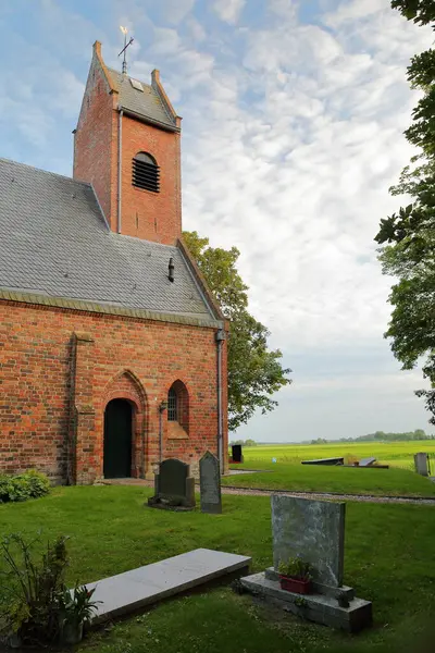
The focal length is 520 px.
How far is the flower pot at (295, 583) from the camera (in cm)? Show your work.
Endpoints: (279, 581), (311, 588)
True size ≈ 37.8 cm
Size in the image = √((311 - 279)² + (588 - 581)²) = 33 px
Depth = focal length · true size / size in the image = 520 · 37.8 / 33 = 595.6 cm
